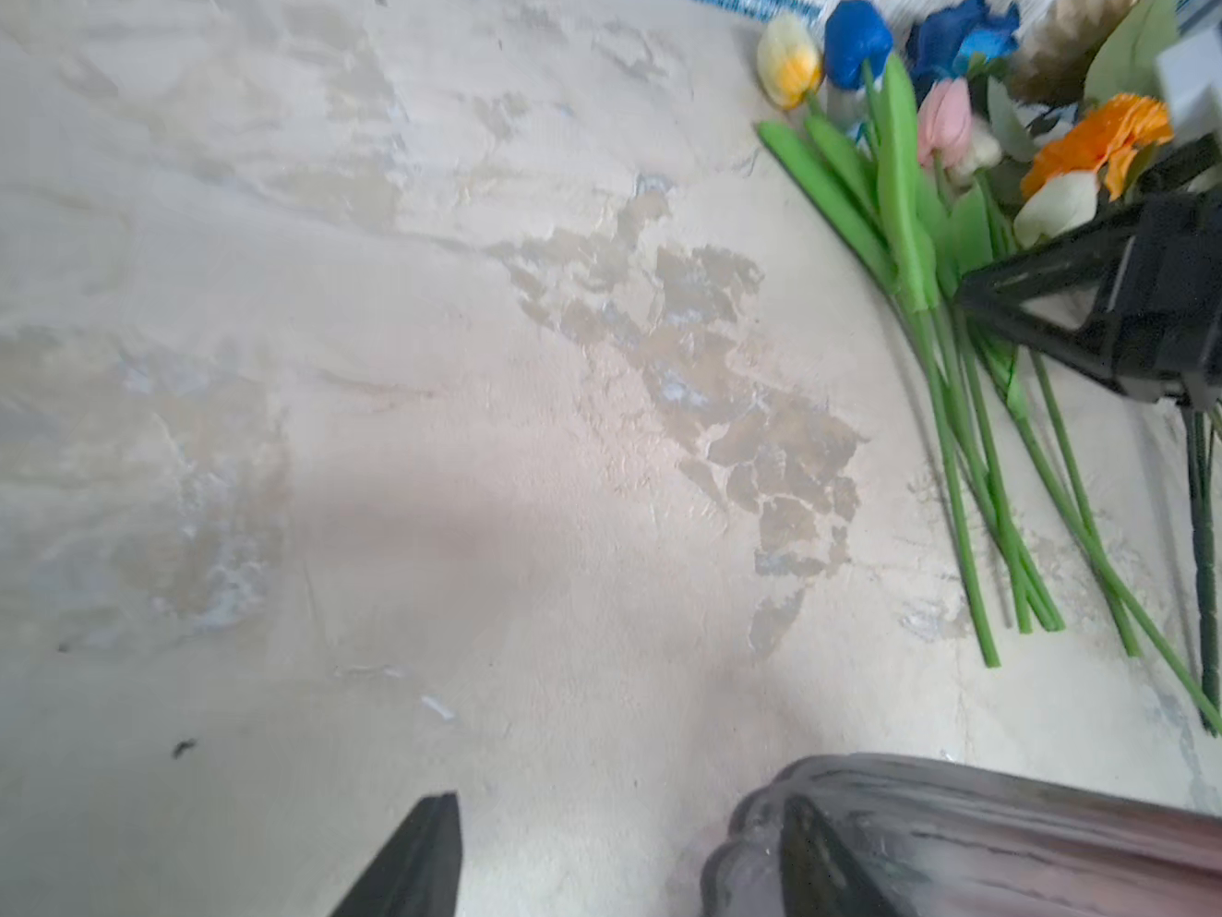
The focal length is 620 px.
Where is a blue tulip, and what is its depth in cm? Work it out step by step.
Location: (856, 34)
Endpoints: (824, 43), (894, 45)
Size in pixels = √((894 - 824)² + (45 - 43)²) = 70 px
Real size ≈ 3.5 cm
Distance = focal length · real size / size in pixels = 620 · 3.5 / 70 = 31.0 cm
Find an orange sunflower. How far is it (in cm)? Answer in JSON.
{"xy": [1132, 122], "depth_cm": 35.5}
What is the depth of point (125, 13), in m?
0.205
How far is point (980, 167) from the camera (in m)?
0.400
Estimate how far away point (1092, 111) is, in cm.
38.1
